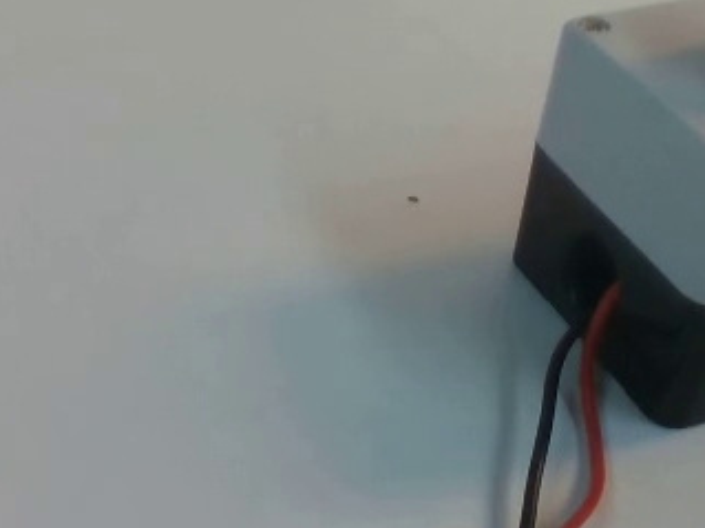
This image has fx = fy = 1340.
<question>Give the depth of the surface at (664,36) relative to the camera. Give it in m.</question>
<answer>approx. 0.311 meters</answer>
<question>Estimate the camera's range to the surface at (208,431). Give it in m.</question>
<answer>approx. 0.300 meters</answer>
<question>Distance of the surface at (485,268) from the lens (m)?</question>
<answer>approx. 0.352 meters</answer>
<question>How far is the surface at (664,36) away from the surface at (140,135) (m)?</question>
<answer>approx. 0.155 meters</answer>
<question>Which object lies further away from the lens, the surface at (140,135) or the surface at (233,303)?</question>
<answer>the surface at (140,135)</answer>
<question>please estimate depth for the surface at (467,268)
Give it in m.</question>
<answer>approx. 0.351 meters</answer>
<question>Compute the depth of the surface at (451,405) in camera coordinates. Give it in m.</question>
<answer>approx. 0.312 meters</answer>
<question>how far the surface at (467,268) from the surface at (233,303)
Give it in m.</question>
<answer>approx. 0.062 meters</answer>
